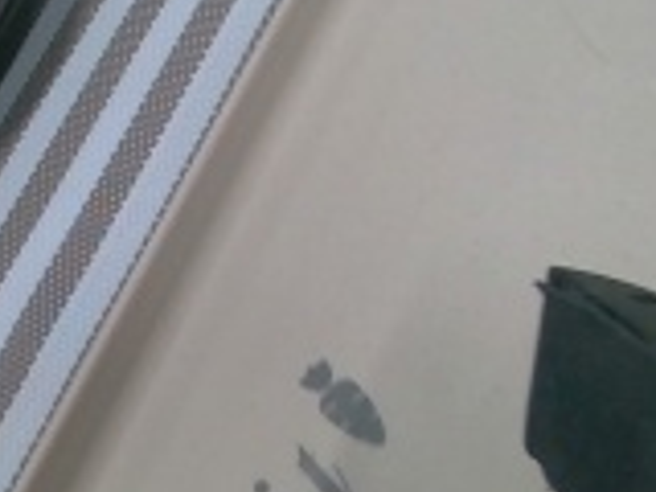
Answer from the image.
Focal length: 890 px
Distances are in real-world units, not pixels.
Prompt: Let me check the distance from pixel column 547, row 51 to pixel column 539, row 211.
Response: ~36 mm

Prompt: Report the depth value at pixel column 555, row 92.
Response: ~183 mm

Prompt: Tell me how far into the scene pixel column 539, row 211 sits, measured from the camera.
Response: ~172 mm

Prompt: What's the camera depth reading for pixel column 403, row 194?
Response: ~182 mm

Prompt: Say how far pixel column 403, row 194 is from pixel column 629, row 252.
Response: ~42 mm

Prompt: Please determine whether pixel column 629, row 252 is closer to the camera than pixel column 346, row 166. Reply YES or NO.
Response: YES

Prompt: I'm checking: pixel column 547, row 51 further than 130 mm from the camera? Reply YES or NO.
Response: YES

